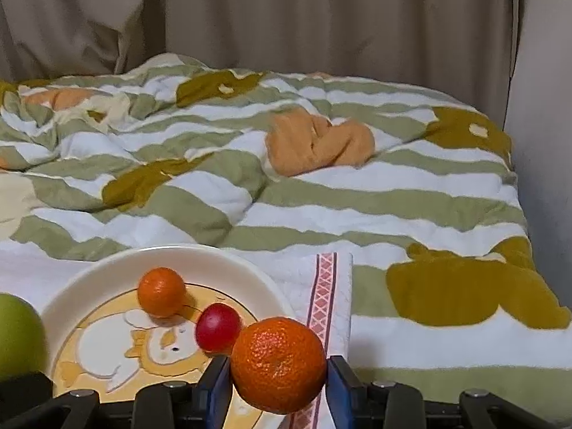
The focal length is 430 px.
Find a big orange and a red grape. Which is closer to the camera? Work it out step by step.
Big orange: at (277, 357), depth ≈ 13.4 cm
Red grape: at (217, 328), depth ≈ 28.1 cm
Depths: 13.4 < 28.1
Closer: big orange
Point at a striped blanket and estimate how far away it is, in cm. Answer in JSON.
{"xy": [87, 169], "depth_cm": 80.8}
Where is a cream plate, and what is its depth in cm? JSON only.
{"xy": [106, 344], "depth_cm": 29.7}
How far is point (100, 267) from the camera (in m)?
0.318
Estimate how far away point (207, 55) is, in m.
1.281
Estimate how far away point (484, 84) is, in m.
1.107
